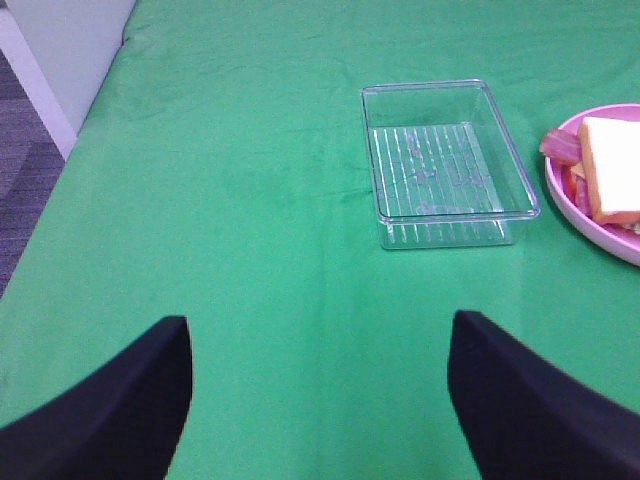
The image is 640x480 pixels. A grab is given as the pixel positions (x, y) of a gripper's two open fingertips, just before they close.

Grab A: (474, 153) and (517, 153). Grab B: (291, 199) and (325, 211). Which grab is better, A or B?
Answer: A

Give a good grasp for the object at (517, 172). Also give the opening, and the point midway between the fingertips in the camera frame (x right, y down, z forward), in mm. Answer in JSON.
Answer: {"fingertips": [[473, 173], [547, 202]], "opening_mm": 70, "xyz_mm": [178, -29, 461]}

